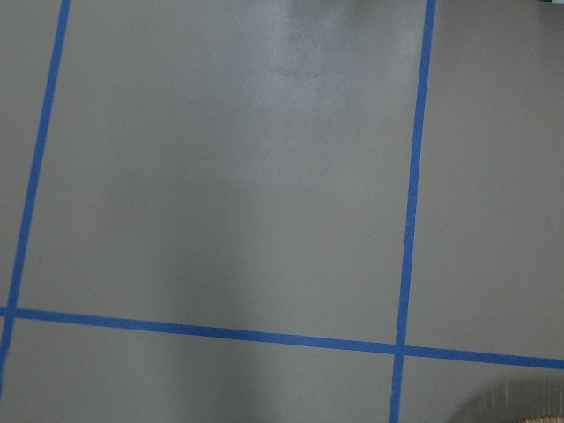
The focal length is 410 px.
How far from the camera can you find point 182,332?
1.367 ft

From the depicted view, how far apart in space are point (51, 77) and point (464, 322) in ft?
1.67

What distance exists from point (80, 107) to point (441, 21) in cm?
40.7

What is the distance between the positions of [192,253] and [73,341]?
149mm

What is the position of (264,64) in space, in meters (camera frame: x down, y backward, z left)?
(-0.158, -0.443, 0.019)

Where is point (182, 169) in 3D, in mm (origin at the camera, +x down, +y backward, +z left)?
(-43, -431, 105)

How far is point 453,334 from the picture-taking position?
1.388 feet

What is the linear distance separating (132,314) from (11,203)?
0.568 feet

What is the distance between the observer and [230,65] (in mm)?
442

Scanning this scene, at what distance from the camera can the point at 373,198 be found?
433 mm

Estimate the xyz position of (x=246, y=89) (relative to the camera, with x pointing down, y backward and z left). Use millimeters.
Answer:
(-131, -440, 39)

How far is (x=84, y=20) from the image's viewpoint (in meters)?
0.44

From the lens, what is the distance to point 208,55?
1.451ft

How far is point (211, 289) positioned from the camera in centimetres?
42.1

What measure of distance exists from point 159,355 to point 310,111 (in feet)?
0.98

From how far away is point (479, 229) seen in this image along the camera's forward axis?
0.43m

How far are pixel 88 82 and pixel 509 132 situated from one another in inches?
18.09

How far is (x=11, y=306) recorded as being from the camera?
0.41 meters
